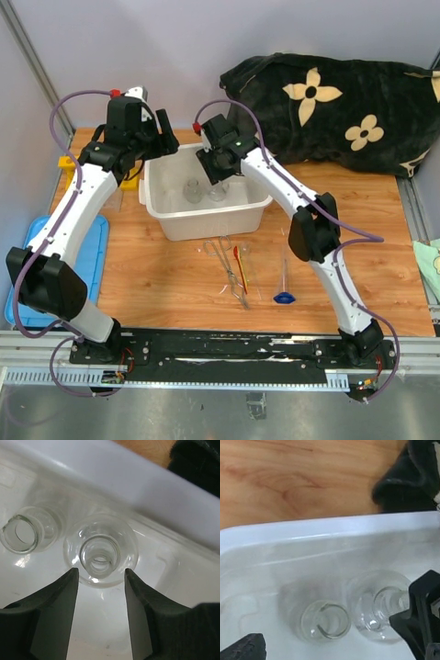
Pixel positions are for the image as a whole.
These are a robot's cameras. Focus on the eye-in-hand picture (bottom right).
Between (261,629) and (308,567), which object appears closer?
(308,567)

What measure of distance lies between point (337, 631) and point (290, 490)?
0.184 m

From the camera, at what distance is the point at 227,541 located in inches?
8.97

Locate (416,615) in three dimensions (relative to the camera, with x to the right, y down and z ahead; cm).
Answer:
(6.1, 4.6, 25.7)

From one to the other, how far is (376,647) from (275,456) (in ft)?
0.811

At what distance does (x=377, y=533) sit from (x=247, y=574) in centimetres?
11.0

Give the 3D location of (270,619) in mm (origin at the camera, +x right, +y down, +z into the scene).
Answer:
(-64, 75, 398)

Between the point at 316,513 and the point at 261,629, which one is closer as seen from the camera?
the point at 261,629

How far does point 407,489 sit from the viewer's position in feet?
1.496

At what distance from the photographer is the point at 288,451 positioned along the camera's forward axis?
0.451 m

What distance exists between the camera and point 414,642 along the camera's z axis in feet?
1.005

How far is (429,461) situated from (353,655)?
0.243m

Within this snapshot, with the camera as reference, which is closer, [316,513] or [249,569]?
[249,569]

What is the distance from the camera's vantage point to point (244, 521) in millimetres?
417

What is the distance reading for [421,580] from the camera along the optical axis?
0.236 meters

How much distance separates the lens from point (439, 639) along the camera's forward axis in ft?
0.806

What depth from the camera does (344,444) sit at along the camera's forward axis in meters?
0.474
